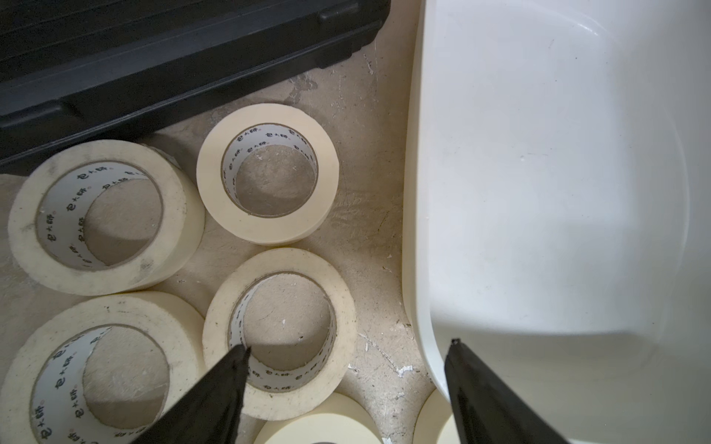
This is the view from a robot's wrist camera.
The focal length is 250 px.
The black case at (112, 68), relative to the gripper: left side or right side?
left
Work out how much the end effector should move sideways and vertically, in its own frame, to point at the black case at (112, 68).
0.164 metres to the left / 0.097 metres up.
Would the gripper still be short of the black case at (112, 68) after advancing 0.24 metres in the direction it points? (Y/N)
N.
